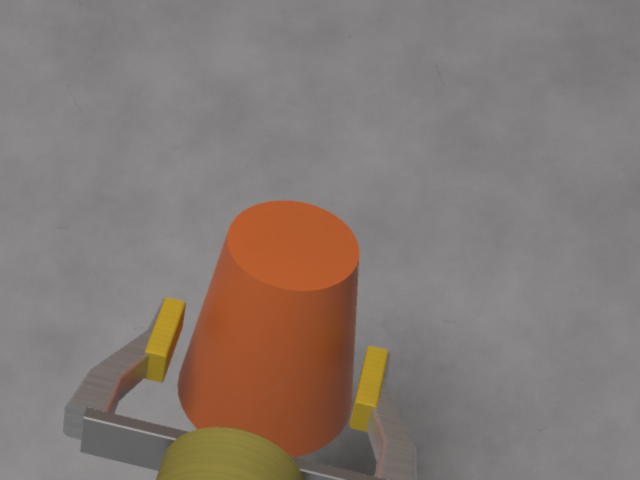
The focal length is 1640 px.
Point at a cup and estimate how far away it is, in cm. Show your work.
Location: (277, 329)
Edge pixels: (204, 302), (354, 346)
Size in the image = √((354 - 204)² + (346 - 302)²) = 156 px
Actual size ≈ 6.8 cm
Depth = focal length × actual size / size in the image = 1640 × 6.8 / 156 = 71.5 cm
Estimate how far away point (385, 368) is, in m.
0.693
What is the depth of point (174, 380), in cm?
97.2
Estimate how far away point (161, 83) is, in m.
1.060
